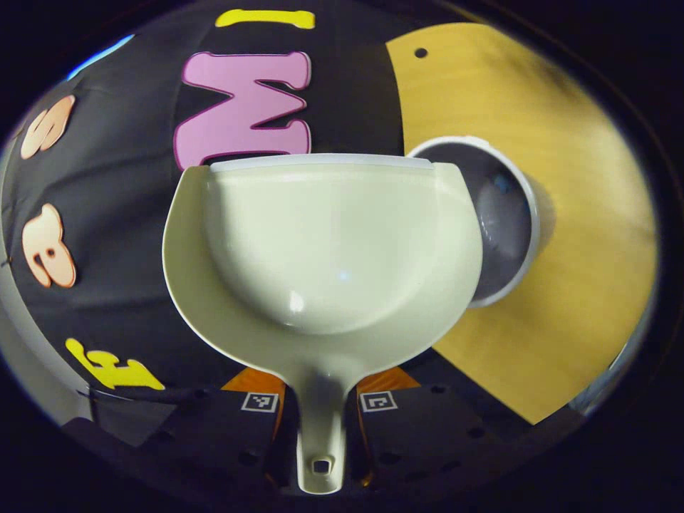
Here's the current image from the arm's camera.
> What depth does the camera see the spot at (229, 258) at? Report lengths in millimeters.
145 millimeters
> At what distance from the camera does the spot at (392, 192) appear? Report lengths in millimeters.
148 millimeters
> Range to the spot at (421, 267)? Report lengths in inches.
5.8 inches
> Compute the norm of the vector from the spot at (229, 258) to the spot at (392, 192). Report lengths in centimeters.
12.6 centimeters
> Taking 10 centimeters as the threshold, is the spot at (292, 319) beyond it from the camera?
yes
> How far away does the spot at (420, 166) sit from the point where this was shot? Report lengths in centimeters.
14.9 centimeters
